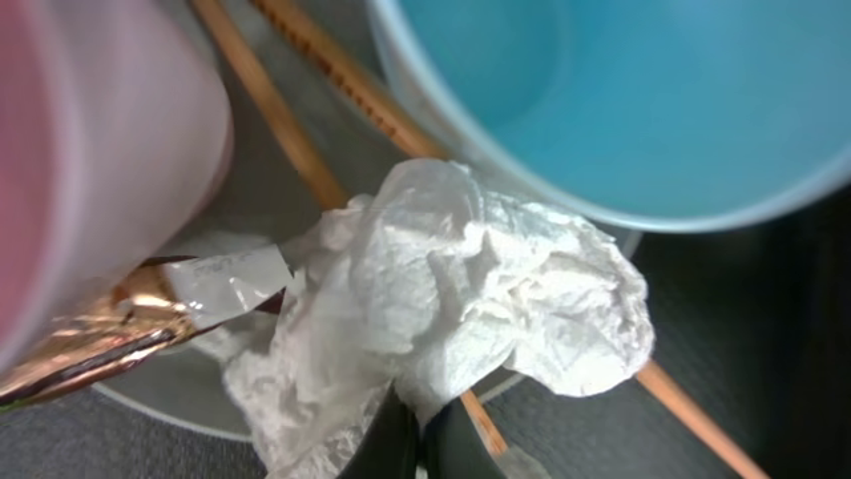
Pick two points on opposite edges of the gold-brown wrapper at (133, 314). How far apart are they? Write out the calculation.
True span: about 1.7 cm
Opposite edges: (119, 283), (152, 354)
Span in pixels = sqrt((152 - 119)^2 + (354 - 283)^2) = 78 px
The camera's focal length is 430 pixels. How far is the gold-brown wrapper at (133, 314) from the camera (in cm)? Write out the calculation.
Depth = focal length * true span / span in pixels = 430 * 1.7 / 78 = 9.4 cm
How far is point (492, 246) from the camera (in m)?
0.09
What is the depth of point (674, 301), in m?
0.16
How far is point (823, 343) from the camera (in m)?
0.17
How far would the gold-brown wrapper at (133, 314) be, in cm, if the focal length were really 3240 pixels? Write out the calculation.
Depth = focal length * true span / span in pixels = 3240 * 1.7 / 78 = 70.6 cm
